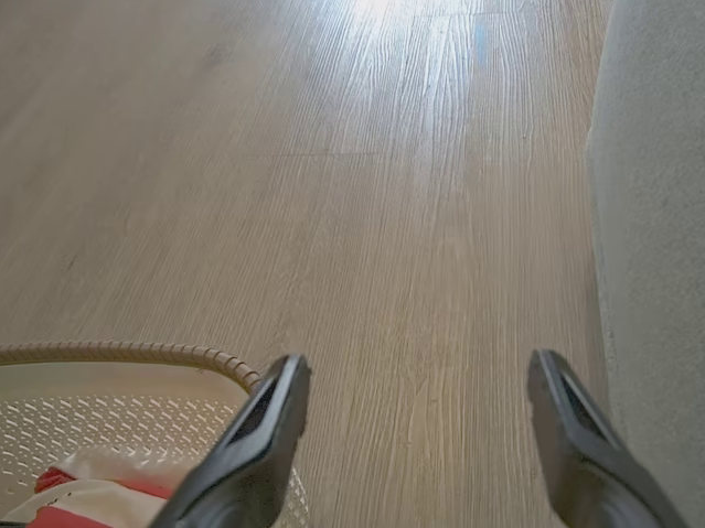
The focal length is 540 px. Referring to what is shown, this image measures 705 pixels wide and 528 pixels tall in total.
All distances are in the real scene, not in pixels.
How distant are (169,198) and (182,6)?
47.1cm

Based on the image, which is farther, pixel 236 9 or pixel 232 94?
pixel 236 9

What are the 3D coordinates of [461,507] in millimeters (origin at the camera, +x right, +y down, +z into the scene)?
(78, 174, 380)

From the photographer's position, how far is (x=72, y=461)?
14.32 inches

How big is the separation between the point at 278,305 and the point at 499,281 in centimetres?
20.5

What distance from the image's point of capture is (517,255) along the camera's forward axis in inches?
19.95

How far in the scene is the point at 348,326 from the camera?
1.615 ft

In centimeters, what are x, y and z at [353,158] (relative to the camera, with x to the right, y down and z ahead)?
(0.2, -11.9, 63.1)

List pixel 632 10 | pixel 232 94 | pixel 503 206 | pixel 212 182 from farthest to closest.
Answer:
pixel 232 94 > pixel 212 182 > pixel 503 206 > pixel 632 10

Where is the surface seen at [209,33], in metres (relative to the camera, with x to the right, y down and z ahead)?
(-0.215, -0.349, 0.869)

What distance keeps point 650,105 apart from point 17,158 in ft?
2.493

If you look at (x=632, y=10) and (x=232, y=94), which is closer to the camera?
(x=632, y=10)

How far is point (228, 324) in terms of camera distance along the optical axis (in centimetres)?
51.8

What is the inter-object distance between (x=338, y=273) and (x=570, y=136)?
1.003 feet

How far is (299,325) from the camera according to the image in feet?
1.645

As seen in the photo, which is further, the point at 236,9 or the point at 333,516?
the point at 236,9

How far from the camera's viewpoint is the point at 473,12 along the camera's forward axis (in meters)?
0.784

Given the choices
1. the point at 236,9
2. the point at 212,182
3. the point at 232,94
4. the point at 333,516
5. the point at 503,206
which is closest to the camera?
the point at 333,516

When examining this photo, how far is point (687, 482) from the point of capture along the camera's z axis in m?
0.194

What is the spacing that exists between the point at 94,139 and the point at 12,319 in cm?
27.6

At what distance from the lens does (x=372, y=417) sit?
0.434m

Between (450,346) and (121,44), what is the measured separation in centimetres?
74.2

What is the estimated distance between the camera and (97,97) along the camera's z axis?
0.810 meters
